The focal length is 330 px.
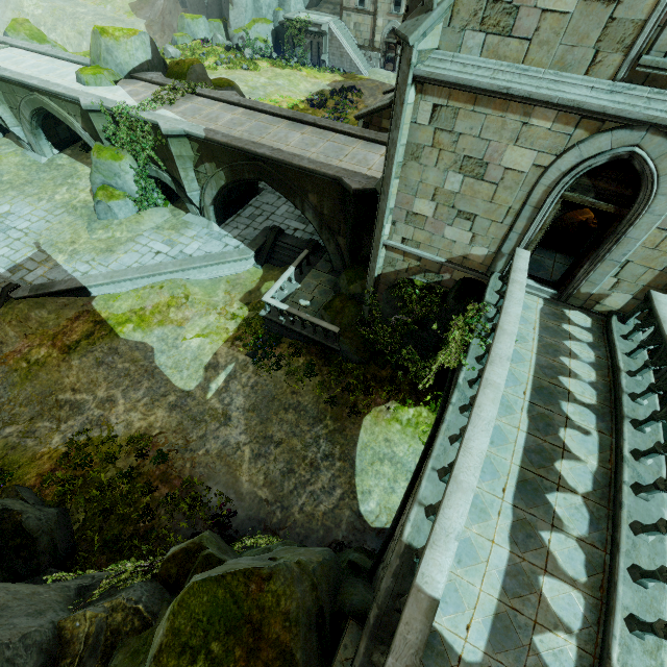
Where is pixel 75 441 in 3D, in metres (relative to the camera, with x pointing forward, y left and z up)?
(12.55, 9.70, -4.06)

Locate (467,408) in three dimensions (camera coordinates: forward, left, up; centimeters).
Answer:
(646, -259, -144)

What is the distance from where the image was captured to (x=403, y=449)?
502 inches

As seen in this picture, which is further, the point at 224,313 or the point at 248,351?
the point at 224,313

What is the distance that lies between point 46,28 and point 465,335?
8418 cm

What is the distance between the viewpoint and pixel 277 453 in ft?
41.6

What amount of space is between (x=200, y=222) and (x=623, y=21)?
1797cm

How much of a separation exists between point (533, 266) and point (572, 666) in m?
9.01

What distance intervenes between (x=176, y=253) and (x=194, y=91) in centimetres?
831

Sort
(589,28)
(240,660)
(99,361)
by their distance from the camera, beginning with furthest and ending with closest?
(99,361) → (589,28) → (240,660)

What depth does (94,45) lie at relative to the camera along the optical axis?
17906 millimetres

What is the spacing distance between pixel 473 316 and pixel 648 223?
4.00m

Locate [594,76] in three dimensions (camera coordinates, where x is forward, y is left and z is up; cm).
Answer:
(618, -484, 476)

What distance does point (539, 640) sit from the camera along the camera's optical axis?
5062 millimetres

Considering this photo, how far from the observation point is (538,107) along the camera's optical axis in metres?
6.71

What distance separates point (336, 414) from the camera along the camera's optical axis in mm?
13312

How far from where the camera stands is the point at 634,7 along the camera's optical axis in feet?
17.8

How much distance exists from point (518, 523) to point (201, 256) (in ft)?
54.9

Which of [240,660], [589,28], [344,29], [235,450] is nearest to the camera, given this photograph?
[240,660]

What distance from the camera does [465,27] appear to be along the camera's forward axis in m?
6.54

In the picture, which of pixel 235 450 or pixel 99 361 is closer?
pixel 235 450

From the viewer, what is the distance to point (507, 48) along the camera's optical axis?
6.47 meters
